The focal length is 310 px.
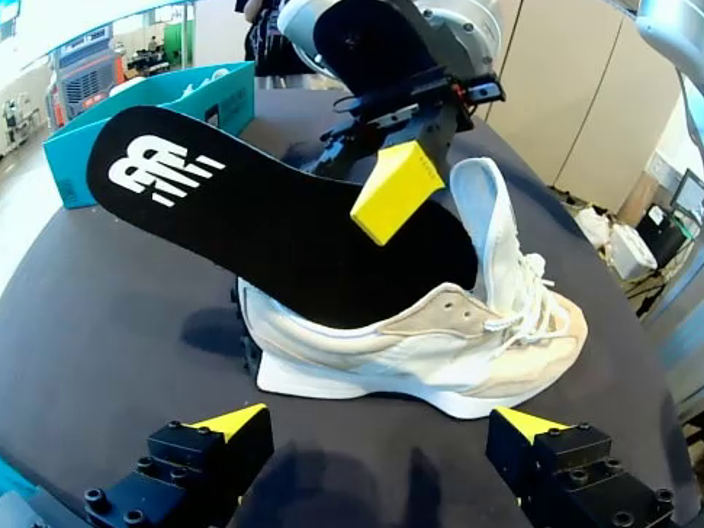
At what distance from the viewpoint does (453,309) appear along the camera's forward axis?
0.518 ft

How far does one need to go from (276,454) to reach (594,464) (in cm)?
19.4

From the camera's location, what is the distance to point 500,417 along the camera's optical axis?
0.081m

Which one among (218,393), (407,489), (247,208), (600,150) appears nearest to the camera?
(247,208)

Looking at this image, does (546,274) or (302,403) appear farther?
(546,274)

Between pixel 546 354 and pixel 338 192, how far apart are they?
0.186 m

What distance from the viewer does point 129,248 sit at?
30.9 centimetres

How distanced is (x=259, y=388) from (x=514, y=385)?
0.190 meters

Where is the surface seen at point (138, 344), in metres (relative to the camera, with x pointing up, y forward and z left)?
(-0.067, 0.224, 0.198)

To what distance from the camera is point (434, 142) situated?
0.134 m

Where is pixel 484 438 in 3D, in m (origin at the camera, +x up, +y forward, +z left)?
(-0.134, 0.193, -0.100)

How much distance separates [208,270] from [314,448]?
8.02 inches

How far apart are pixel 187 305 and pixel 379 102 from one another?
0.778 ft

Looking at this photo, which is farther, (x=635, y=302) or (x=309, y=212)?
(x=635, y=302)

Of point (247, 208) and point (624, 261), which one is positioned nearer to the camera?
point (247, 208)

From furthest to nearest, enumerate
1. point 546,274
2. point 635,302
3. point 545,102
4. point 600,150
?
point 600,150 > point 545,102 > point 635,302 > point 546,274

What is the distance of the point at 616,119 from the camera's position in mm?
1588

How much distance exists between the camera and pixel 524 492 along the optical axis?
5.5cm

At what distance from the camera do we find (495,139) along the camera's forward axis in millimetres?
707

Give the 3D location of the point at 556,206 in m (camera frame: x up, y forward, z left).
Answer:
(0.120, 0.485, -0.385)

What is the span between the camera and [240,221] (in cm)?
12.0

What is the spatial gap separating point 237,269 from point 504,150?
0.734 m

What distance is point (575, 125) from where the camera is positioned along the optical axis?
5.732 feet
